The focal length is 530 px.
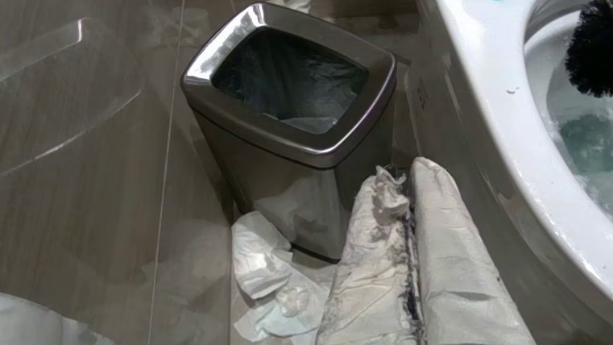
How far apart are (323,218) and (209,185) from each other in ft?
0.605

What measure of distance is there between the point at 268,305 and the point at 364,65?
0.385m

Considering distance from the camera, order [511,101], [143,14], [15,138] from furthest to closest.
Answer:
[143,14] → [511,101] → [15,138]

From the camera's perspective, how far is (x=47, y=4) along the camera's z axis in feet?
1.385

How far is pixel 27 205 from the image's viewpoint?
364mm

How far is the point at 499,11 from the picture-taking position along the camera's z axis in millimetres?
483

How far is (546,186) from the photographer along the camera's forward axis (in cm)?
38.3

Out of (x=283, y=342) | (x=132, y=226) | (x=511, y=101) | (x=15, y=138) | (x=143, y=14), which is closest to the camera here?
(x=15, y=138)

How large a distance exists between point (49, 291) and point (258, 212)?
47.1 cm

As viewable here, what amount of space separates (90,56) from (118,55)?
57mm

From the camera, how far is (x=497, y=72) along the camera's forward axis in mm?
446

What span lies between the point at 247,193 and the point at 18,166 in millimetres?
438

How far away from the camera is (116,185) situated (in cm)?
49.3

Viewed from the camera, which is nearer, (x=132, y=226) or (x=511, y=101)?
(x=511, y=101)

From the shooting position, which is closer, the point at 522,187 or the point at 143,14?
the point at 522,187

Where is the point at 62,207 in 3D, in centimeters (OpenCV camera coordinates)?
(-17.9, 2.7, 40.3)

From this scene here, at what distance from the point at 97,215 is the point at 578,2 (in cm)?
51.7

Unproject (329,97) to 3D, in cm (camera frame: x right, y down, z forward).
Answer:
(3.2, -10.1, 73.1)

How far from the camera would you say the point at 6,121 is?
35.6 centimetres

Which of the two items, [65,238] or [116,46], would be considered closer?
[65,238]

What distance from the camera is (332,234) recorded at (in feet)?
2.478

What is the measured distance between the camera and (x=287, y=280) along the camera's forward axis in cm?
80.1

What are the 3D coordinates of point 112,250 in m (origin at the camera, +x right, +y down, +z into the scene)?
(-0.168, 0.068, 0.470)
